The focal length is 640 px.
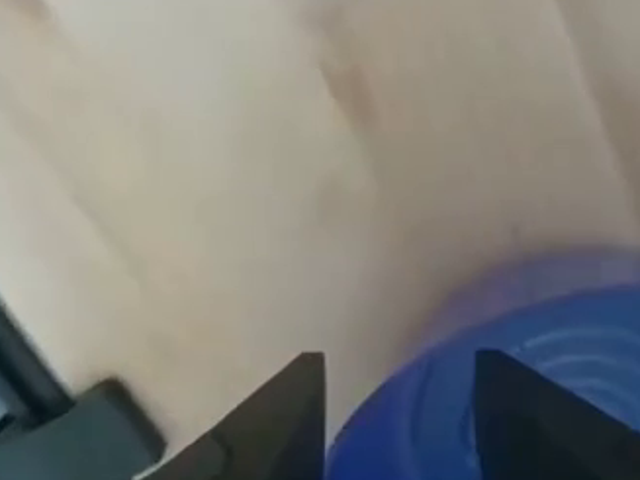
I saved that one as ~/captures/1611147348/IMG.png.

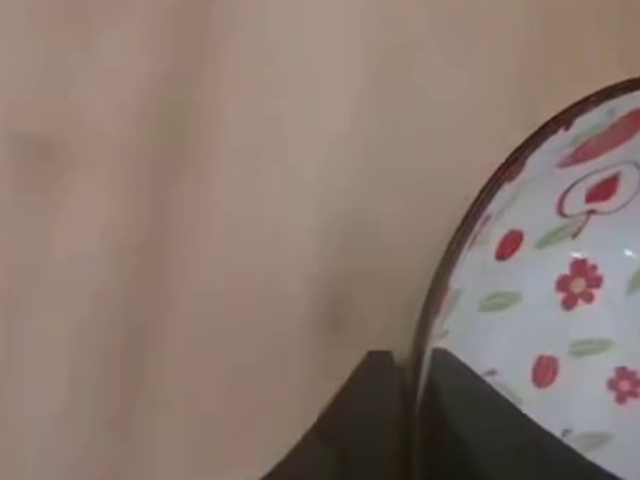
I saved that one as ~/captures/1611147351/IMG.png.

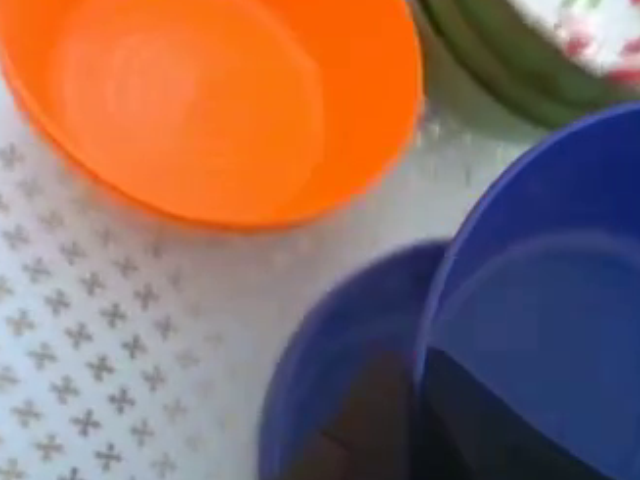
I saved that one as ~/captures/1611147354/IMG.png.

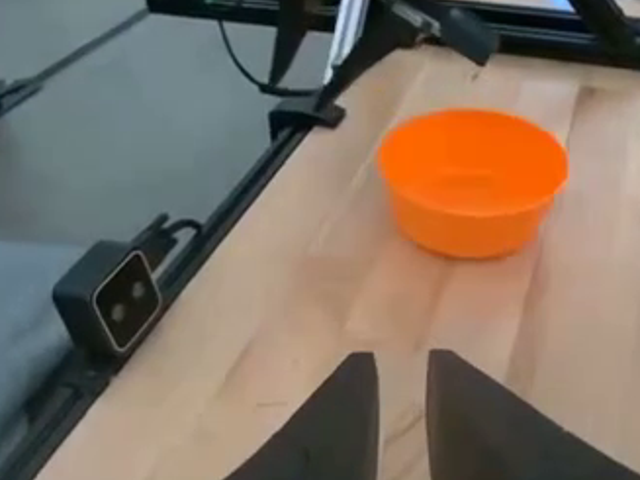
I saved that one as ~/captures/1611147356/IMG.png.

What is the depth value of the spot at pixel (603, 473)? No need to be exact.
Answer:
63 millimeters
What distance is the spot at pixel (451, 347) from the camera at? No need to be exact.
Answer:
343 millimeters
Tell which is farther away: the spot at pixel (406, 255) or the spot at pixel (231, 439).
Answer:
the spot at pixel (406, 255)
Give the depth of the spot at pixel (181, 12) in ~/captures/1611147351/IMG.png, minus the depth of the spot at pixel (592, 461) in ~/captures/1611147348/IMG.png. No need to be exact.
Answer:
131 millimeters
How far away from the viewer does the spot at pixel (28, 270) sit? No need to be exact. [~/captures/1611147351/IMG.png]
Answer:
185 millimeters
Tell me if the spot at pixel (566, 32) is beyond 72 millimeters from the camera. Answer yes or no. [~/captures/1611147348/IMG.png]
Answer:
yes
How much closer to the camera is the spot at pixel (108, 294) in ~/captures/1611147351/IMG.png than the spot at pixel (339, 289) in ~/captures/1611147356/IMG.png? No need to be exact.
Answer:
201 millimeters
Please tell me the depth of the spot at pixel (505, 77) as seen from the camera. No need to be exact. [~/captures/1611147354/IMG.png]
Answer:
200 millimeters
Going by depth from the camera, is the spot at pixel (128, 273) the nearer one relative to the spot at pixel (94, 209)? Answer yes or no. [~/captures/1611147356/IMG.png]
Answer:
yes
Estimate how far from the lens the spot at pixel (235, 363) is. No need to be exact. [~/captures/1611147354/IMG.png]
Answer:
202 millimeters
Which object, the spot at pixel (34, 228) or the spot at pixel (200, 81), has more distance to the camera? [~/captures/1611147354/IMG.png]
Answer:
the spot at pixel (200, 81)
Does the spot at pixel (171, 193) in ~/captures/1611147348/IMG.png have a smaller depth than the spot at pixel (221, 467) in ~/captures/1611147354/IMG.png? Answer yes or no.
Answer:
yes
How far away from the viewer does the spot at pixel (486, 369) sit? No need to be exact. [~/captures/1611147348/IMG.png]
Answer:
99 millimeters
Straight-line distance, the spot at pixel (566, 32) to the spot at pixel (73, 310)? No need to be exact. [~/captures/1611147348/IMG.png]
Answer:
137 millimeters
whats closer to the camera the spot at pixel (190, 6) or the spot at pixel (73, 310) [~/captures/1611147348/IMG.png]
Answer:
the spot at pixel (190, 6)
